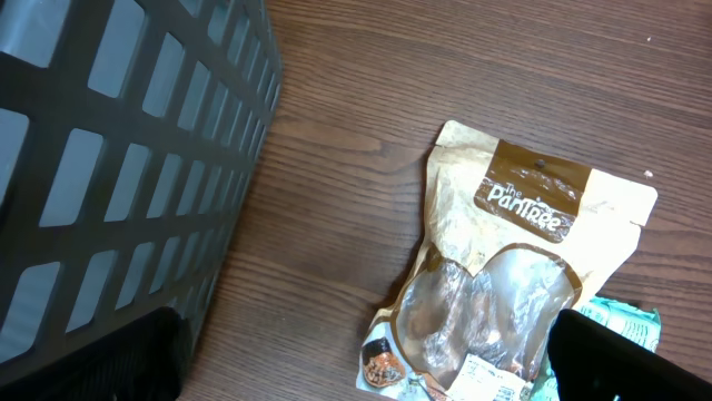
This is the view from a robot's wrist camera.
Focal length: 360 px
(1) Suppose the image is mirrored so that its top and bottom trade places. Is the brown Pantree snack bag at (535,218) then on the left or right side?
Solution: Right
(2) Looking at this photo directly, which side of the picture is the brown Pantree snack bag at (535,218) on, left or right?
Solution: Right
